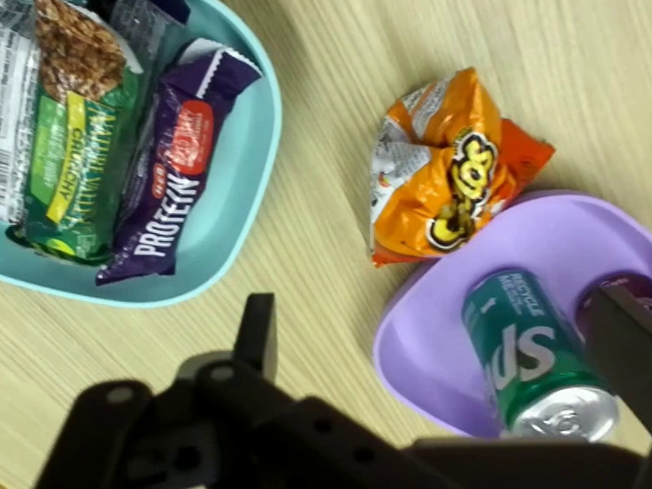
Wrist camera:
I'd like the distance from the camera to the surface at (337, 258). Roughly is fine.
36 centimetres

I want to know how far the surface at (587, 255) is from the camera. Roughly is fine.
37 centimetres

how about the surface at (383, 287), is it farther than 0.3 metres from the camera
yes

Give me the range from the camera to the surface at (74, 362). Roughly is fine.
40 centimetres

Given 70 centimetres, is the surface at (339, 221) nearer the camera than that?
yes

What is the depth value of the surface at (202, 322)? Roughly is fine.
39 centimetres

